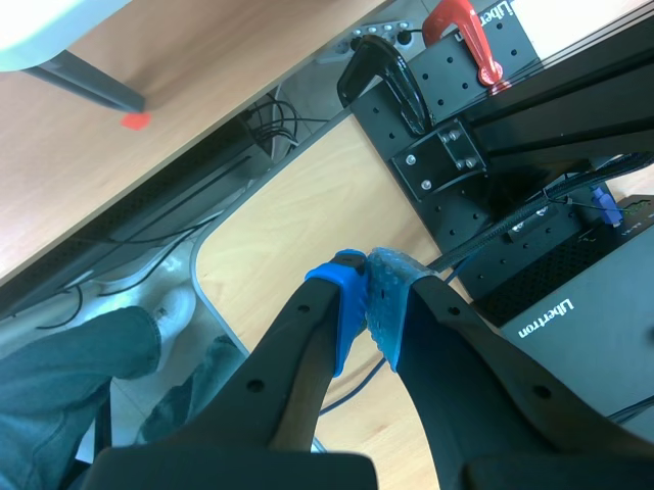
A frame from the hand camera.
<question>The surface at (223, 50) — depth, in cm?</question>
<answer>41 cm</answer>
<question>Camera-to-surface at (588, 62) range, in cm?</question>
<answer>20 cm</answer>
<question>Is the surface at (424, 281) in excess of 8 cm from the lens? True or false?</question>
<answer>true</answer>
<question>From this vantage point, how far off is the surface at (531, 340), in cm?</question>
<answer>37 cm</answer>
